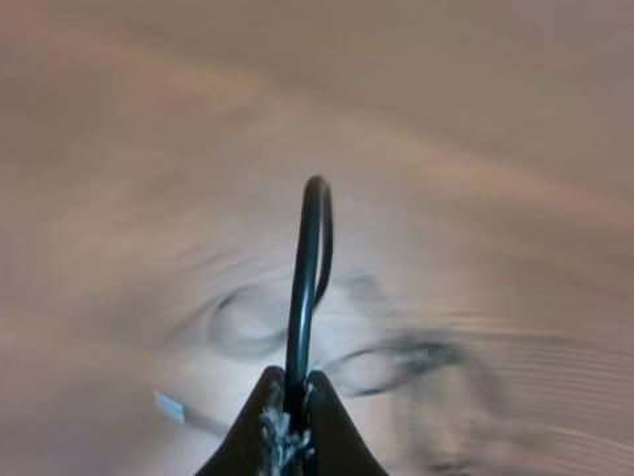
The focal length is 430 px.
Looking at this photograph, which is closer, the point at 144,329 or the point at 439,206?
the point at 144,329

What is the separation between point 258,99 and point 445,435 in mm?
487

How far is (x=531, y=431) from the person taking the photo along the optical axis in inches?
21.45

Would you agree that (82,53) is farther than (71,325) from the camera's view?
Yes

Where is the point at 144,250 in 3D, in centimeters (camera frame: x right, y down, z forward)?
(-19.6, 1.4, 48.2)

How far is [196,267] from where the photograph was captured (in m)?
0.492

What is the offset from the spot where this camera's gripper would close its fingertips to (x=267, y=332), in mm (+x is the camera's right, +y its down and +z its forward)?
(-53, 75, 397)

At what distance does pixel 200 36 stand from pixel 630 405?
2.496 ft

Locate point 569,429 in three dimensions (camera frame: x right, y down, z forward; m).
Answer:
(0.327, 0.247, 0.560)

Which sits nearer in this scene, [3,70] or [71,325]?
[71,325]

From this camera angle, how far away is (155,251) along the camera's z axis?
19.08 inches

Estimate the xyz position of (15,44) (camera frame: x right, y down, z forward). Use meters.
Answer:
(-0.372, -0.239, 0.512)

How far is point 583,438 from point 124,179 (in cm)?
66.3

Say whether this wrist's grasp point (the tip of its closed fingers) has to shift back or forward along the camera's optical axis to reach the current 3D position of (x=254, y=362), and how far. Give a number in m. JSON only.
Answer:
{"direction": "forward", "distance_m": 0.384}

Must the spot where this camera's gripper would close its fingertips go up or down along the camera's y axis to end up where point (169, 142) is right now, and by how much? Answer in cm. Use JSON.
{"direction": "up", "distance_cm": 15.3}

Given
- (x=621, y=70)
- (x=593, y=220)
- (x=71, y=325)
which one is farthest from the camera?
(x=593, y=220)

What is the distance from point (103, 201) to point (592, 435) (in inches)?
26.78

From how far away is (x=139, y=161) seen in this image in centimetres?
51.1

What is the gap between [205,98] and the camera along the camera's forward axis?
22.00 inches

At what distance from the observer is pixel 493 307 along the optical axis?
1.911 ft

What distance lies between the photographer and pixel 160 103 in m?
0.540

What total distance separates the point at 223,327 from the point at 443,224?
0.326 metres

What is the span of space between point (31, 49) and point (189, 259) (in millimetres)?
331

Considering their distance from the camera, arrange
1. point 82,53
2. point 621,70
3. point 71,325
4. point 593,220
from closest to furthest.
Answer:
point 71,325 < point 621,70 < point 82,53 < point 593,220

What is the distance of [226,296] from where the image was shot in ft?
1.614

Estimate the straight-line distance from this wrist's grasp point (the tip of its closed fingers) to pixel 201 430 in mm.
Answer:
405

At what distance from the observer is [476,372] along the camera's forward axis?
1.798ft
